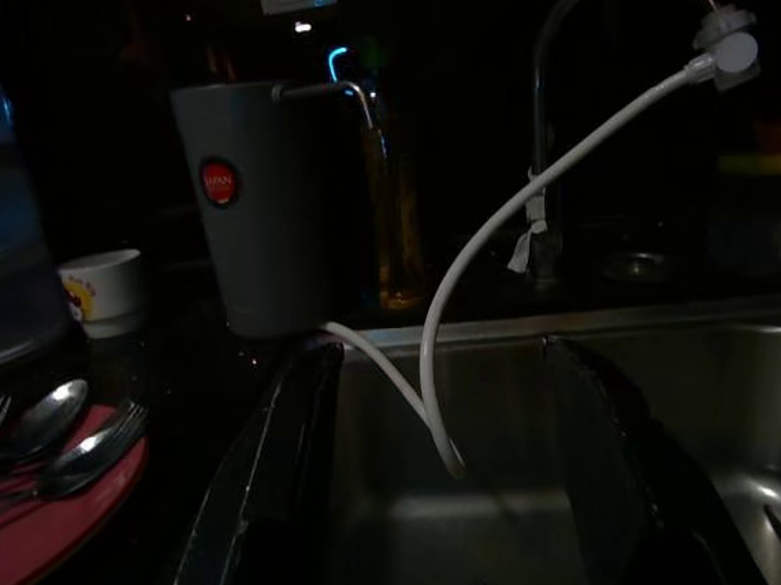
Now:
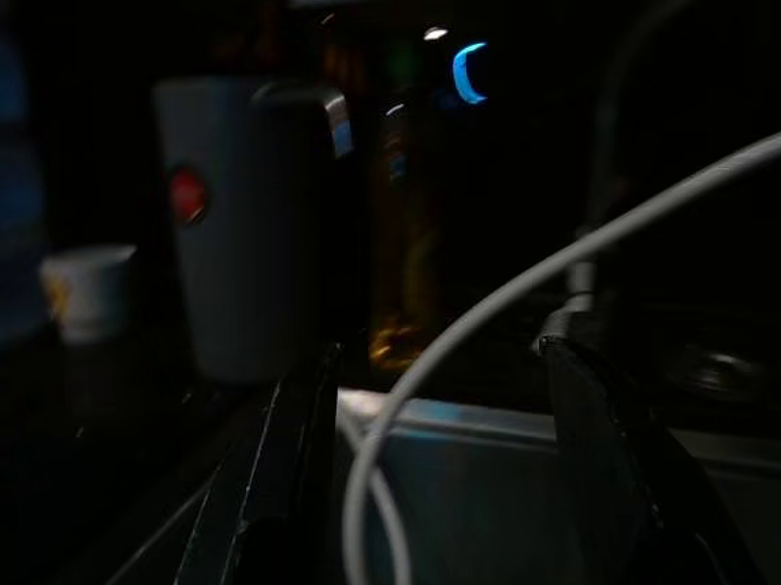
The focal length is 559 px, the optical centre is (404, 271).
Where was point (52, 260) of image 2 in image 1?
[67, 269]
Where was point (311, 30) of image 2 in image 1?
[281, 36]
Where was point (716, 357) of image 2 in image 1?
[635, 255]
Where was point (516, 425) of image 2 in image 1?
[505, 329]
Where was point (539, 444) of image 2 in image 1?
[525, 339]
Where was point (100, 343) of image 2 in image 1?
[126, 336]
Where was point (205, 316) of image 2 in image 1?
[241, 286]
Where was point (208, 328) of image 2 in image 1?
[244, 296]
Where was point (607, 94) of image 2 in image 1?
[537, 66]
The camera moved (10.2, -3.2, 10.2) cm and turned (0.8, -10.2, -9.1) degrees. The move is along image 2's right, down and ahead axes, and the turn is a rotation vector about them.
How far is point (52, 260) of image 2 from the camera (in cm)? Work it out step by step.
Same point in image 1: (67, 269)
Lens distortion: small
With the camera's turn undone = (67, 269) rotated by (-0.8, 10.2, 9.1) degrees = (194, 235)
Disparity in x = 194 − 52 = 142 px
Pixels from centre = 194 − 404 = -210 px
Depth = (focal length × move right − pixels from centre × move ahead) / disparity = (559 × 10.2 − (-210) × 10.2) / 142 = (5701.8 − (-2142)) / 142 = 7843.8 / 142 = 55.2 cm
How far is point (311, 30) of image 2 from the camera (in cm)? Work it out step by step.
Same point in image 1: (281, 36)
Lens distortion: small
With the camera's turn undone = (281, 36) rotated by (-0.8, 10.2, 9.1) degrees = (419, 41)
Disparity in x = 419 − 311 = 108 px
Pixels from centre = 419 − 404 = 15 px
Depth = (focal length × move right − pixels from centre × move ahead) / disparity = (559 × 10.2 − 15 × 10.2) / 108 = (5701.8 − 153) / 108 = 5548.8 / 108 = 51.4 cm
